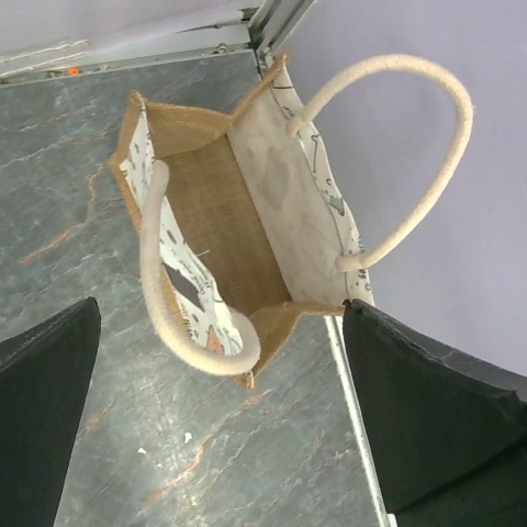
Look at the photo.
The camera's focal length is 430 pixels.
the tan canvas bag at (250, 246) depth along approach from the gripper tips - 0.23 m
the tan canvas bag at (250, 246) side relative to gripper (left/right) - Right
